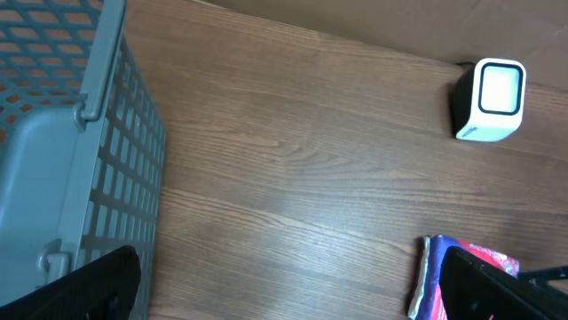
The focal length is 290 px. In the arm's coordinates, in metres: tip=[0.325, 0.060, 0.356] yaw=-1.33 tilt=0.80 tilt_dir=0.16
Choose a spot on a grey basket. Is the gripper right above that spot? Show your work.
Grey basket: at (83, 133)
Going straight down, the gripper lands at: (263, 261)
Offset right in the picture ≈ -0.138 m
Offset up in the picture ≈ 0.086 m
Picture right, in the arm's axes = (cos(yaw), sin(yaw)) = (cos(-1.33), sin(-1.33)) = (0.238, -0.971)
Picture up, in the arm's axes = (-sin(yaw), cos(yaw)) = (0.971, 0.238)
Move = offset right × picture right + offset up × picture up = -0.138 × (0.238, -0.971) + 0.086 × (0.971, 0.238) = (0.051, 0.154) m
Goal = tip + move = (0.325, 0.060) + (0.051, 0.154) = (0.376, 0.214) m
Distance to move = √(0.051² + 0.154²) = 0.162 m
Lined up (within 0.02 m)? 0.162 ≥ 0.02, so no
